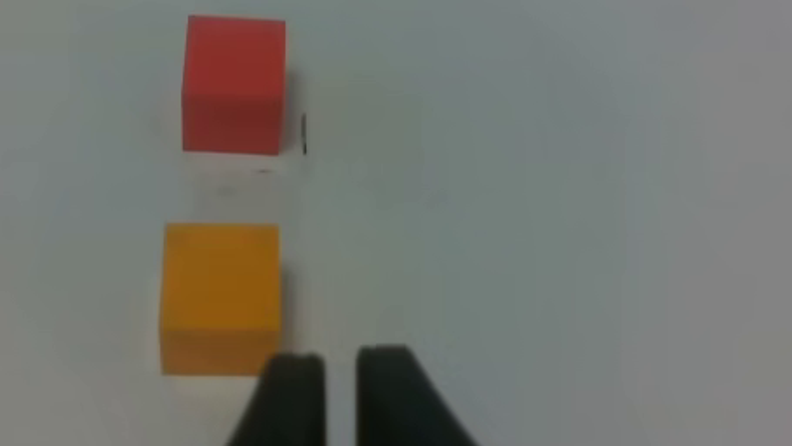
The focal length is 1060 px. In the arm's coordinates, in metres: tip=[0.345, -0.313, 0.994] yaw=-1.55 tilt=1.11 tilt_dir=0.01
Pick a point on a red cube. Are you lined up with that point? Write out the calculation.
Red cube: at (232, 93)
Where the gripper would land if lowered vertically: below the image
Offset right in the image ≈ -0.013 m
Offset up in the image ≈ 0.225 m
Image right, in the arm's axes = (cos(yaw), sin(yaw)) = (cos(-1.55), sin(-1.55)) = (0.021, -1.000)
Image up, in the arm's axes = (-sin(yaw), cos(yaw)) = (1.000, 0.021)
Move = offset right * image right + offset up * image up = -0.013 * (0.021, -1.000) + 0.225 * (1.000, 0.021) = (0.225, 0.018) m
Target = tip + move = (0.345, -0.313) + (0.225, 0.018) = (0.570, -0.295) m
Distance to move = sqrt(0.225^2 + 0.018^2) = 0.226 m
Lined up (within 0.02 m)? 0.226 >= 0.02, so no
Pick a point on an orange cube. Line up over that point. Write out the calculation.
Orange cube: at (220, 283)
Where the gripper would land if lowered vertically: below the image
Offset right in the image ≈ -0.015 m
Offset up in the image ≈ 0.141 m
Image right, in the arm's axes = (cos(yaw), sin(yaw)) = (cos(-1.55), sin(-1.55)) = (0.021, -1.000)
Image up, in the arm's axes = (-sin(yaw), cos(yaw)) = (1.000, 0.021)
Move = offset right * image right + offset up * image up = -0.015 * (0.021, -1.000) + 0.141 * (1.000, 0.021) = (0.141, 0.018) m
Target = tip + move = (0.345, -0.313) + (0.141, 0.018) = (0.486, -0.295) m
Distance to move = sqrt(0.141^2 + 0.018^2) = 0.142 m
Lined up already (within 0.02 m)? 0.142 >= 0.02, so no
